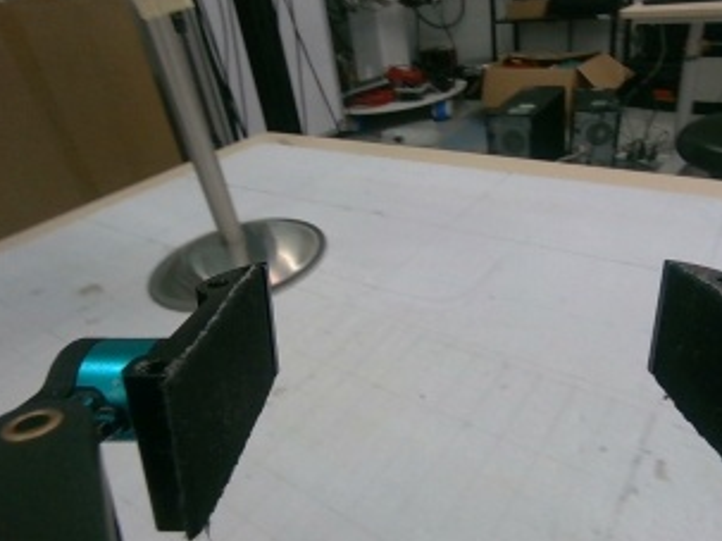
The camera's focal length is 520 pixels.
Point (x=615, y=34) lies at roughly 104.9 inches from the camera.
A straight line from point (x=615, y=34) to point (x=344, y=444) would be 121.6 inches long.
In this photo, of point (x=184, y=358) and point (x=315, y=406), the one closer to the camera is point (x=184, y=358).
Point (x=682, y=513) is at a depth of 7.7 inches.
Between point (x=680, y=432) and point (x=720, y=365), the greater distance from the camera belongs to point (x=680, y=432).
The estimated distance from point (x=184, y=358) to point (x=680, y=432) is 9.5 inches.
